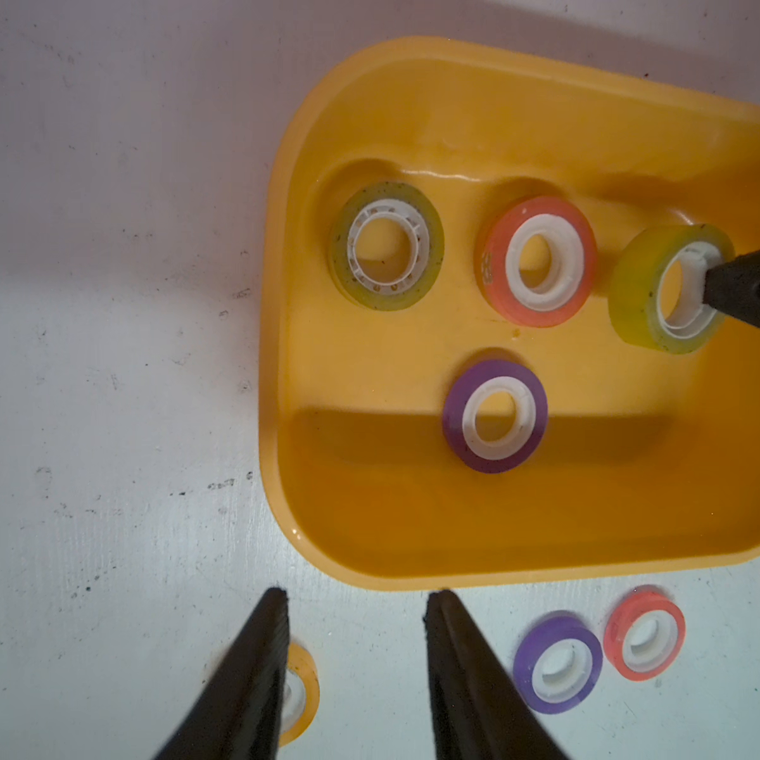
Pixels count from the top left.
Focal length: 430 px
Operator: Along the approach axis only, how far from the fingertips to the purple roll at column 452, row 415? [centimetres]
Robot: 12
Operator: Along the approach axis only, how far from the fingertips to the red-orange roll at column 492, row 262? [centimetres]
Robot: 13
Operator: so is the red-orange roll at column 492, row 262 left of the tool tip or what
Robot: No
Operator: I need to center on the purple roll at column 452, row 415. Shift left or right?
Robot: right
